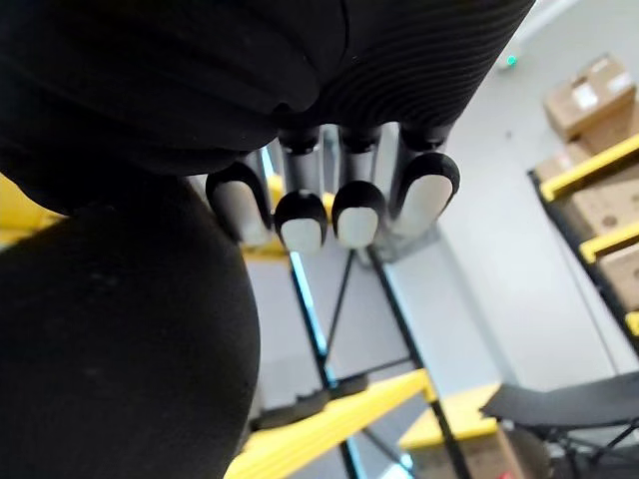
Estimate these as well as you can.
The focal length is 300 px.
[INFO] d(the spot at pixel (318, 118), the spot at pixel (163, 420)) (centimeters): 8
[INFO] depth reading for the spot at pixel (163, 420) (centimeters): 6
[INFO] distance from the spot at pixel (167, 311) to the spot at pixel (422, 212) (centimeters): 8
